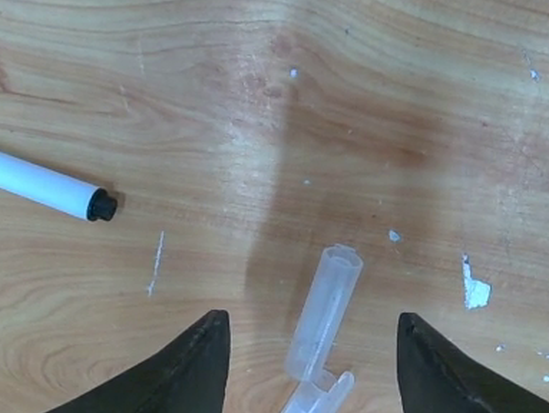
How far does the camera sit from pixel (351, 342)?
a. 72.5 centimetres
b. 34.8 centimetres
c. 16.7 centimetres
c
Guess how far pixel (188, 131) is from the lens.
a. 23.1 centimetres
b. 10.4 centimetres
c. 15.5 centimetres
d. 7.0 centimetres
c
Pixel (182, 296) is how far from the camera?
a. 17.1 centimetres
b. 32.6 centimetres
a
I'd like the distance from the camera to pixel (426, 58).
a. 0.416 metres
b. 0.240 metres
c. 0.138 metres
c
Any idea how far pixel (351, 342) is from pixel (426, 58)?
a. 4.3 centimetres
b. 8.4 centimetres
b
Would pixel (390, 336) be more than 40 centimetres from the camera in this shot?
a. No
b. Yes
a
